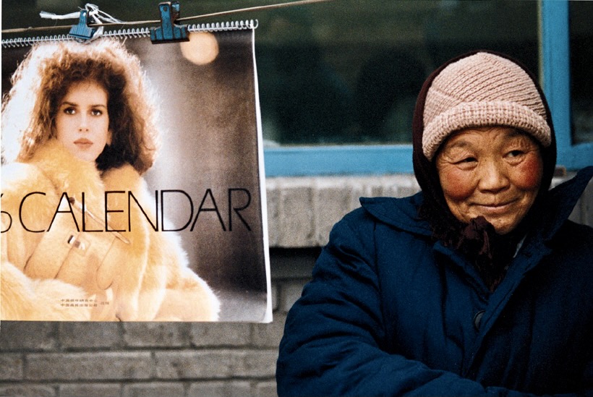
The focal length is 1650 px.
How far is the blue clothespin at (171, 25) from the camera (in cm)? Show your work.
Endpoints: (169, 1), (169, 42)
Real size ≈ 6.4 cm
Size in pixels = 42 - 1 = 41 px
Depth = focal length × real size / size in pixels = 1650 × 6.4 / 41 = 257.6 cm
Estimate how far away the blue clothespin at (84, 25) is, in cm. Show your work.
Endpoints: (89, 11), (74, 39)
Real size ≈ 4.9 cm
Size in pixels = √((89 - 74)² + (39 - 11)²) = 32 px
Depth = focal length × real size / size in pixels = 1650 × 4.9 / 32 = 252.7 cm
